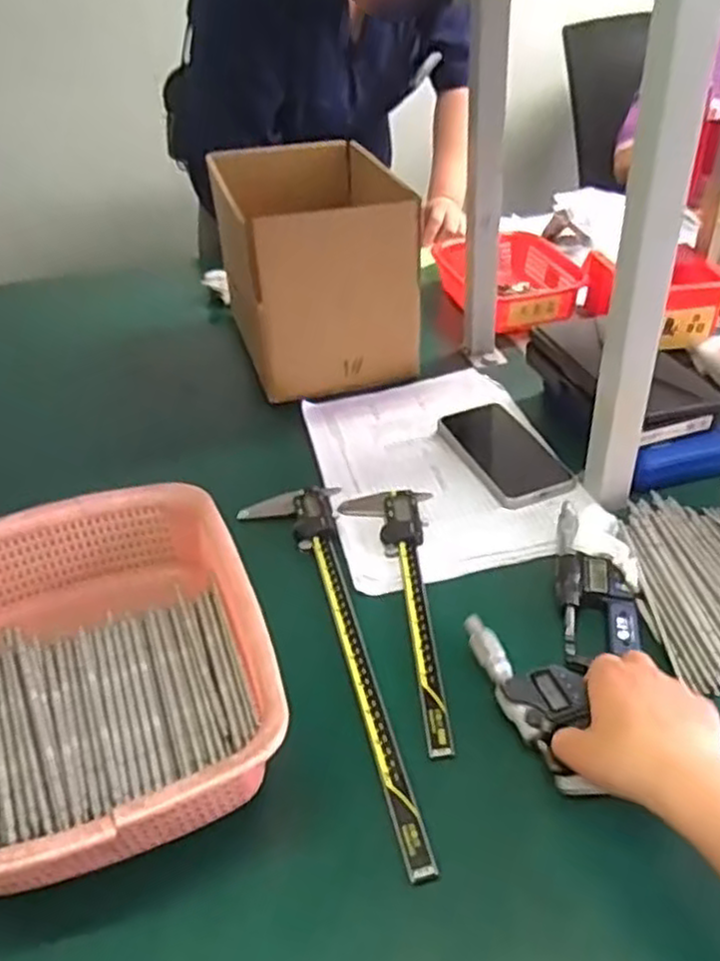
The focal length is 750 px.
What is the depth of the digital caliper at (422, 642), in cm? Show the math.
Endpoints: (358, 496), (454, 755)
Actual size ≈ 21.7 cm
Size in pixels = √((454 - 358)² + (755 - 496)²) = 276 px
Distance = focal length · actual size / size in pixels = 750 · 21.7 / 276 = 59.0 cm
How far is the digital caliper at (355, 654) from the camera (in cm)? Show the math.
Endpoints: (257, 501), (438, 878)
Actual size ≈ 31.1 cm
Size in pixels = √((438 - 257)² + (878 - 501)²) = 418 px
Distance = focal length · actual size / size in pixels = 750 · 31.1 / 418 = 55.8 cm
